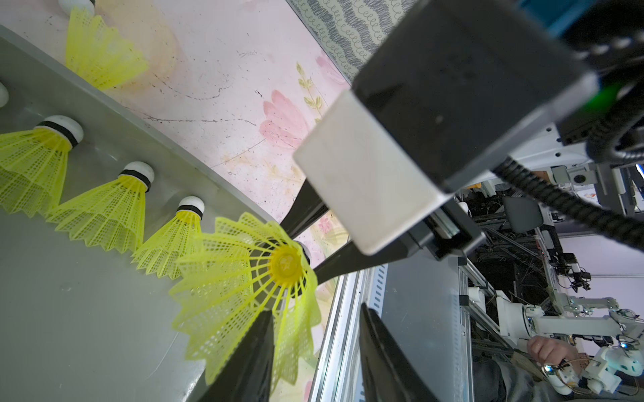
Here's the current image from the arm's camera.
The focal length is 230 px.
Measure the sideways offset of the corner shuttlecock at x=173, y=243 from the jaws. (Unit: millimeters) left: 128
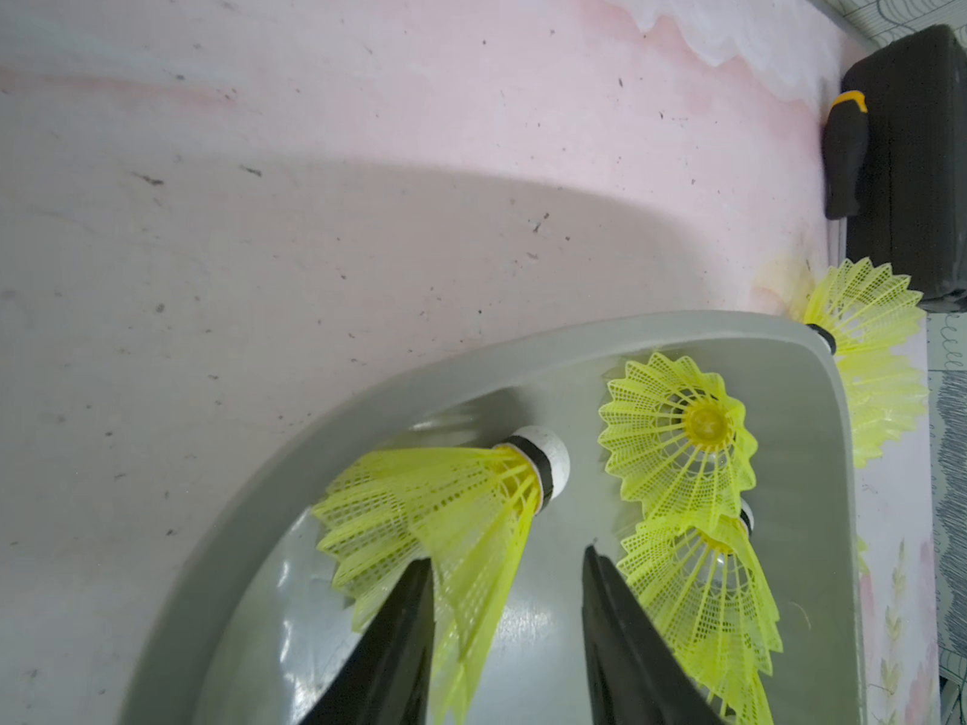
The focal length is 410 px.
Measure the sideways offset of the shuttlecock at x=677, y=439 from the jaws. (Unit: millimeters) right: 72
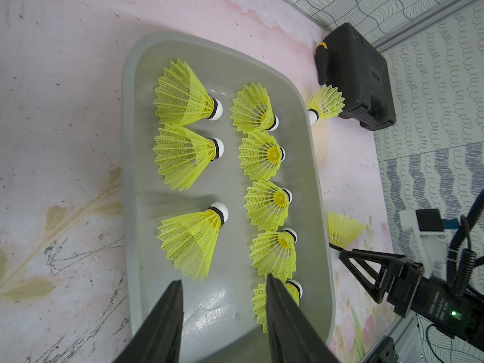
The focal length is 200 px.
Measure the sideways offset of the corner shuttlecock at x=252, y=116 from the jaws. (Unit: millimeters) right: 39
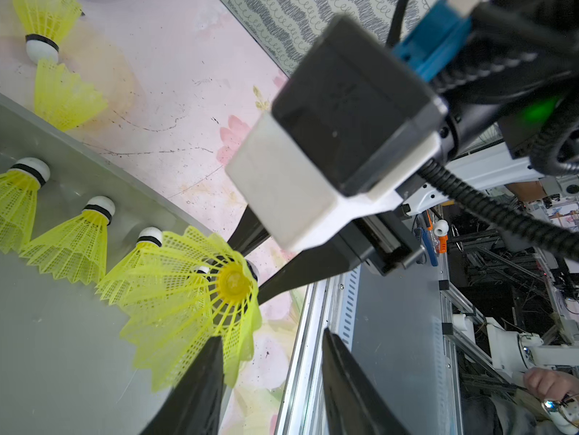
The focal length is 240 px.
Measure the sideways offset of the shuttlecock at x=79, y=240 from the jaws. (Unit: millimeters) left: 165
